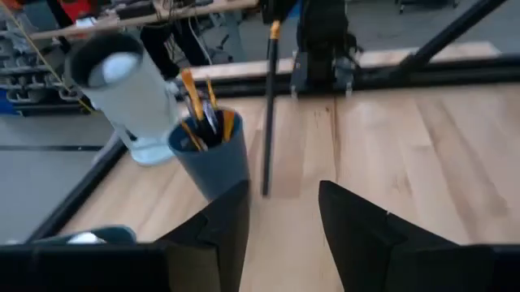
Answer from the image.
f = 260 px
The dark blue plastic cup seen at [215, 166] has a depth from the camera of 28.1 cm.
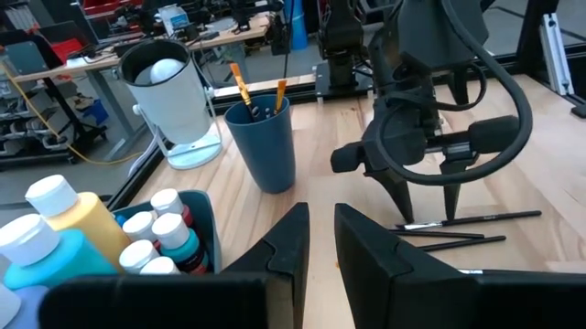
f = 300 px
The white cap seen at [29, 238] has a depth from the camera of 18.8 cm.
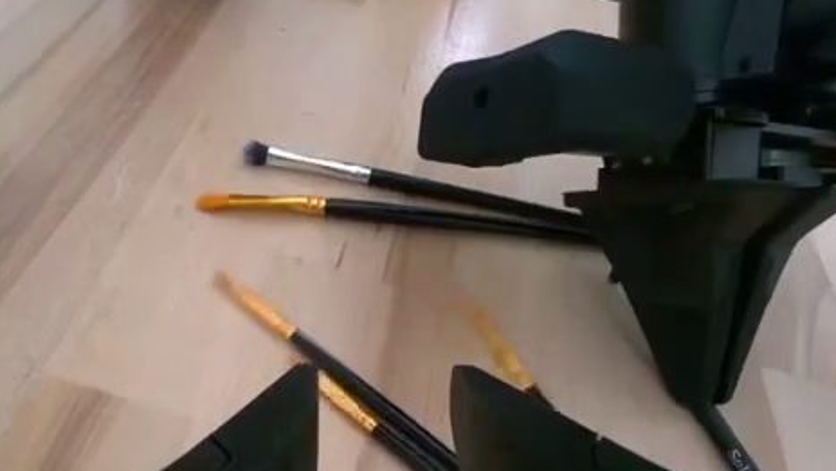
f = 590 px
The thin dark-handled brush seen at [391, 415] has a depth from the camera of 17.0 cm.
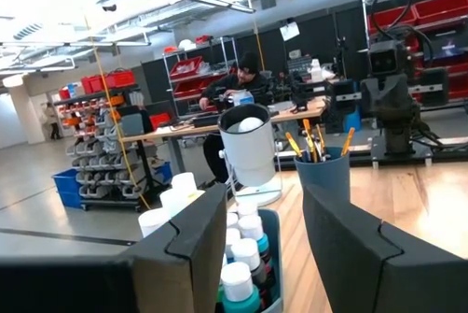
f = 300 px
The dark blue plastic cup seen at [326, 174] has a depth from the camera of 44.5 cm.
